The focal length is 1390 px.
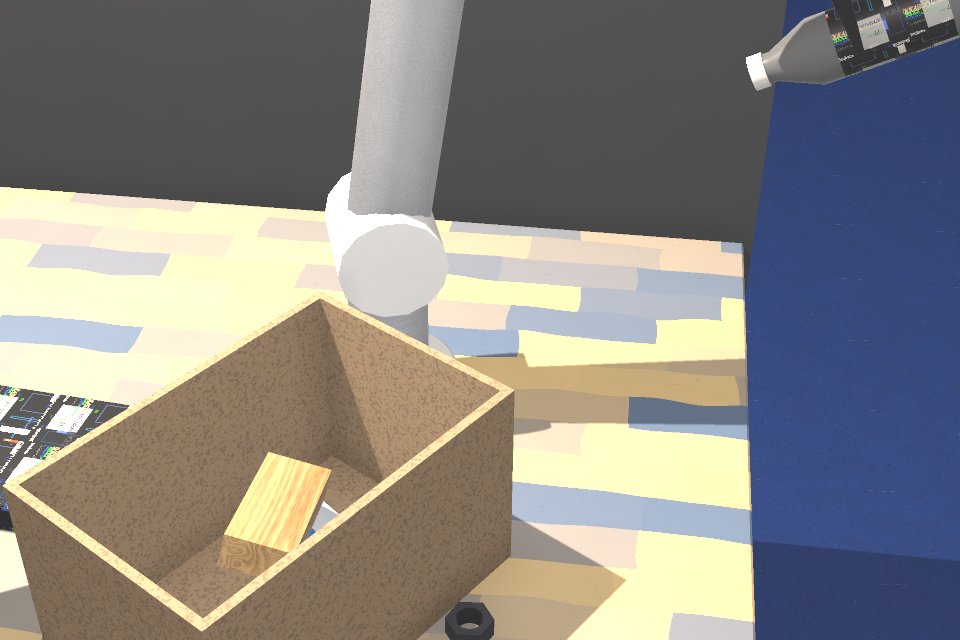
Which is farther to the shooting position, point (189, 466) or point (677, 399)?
point (677, 399)

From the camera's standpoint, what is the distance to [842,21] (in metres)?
1.11

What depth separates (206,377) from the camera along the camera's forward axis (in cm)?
103.6

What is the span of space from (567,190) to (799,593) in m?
1.07

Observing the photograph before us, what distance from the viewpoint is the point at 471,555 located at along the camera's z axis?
1.06 meters

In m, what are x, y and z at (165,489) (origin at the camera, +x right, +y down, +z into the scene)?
(-0.238, 0.128, 1.048)

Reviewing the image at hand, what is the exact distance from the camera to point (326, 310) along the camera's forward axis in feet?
3.64

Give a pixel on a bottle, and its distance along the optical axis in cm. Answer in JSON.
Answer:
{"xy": [833, 48], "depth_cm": 114.1}

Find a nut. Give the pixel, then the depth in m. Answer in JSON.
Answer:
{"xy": [469, 616], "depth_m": 1.050}

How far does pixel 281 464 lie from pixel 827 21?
0.57 m

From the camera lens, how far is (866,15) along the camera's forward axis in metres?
1.13

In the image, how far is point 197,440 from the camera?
3.464 feet

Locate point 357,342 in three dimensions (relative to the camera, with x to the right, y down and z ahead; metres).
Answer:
(-0.097, 0.018, 1.102)

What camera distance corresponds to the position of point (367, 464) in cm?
117.4

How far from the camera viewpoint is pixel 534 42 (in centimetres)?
139.0

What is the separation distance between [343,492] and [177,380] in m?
0.21

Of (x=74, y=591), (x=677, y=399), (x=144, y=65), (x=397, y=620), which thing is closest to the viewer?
(x=74, y=591)

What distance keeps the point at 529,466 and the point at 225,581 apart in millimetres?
279

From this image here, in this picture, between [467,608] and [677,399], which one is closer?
[467,608]
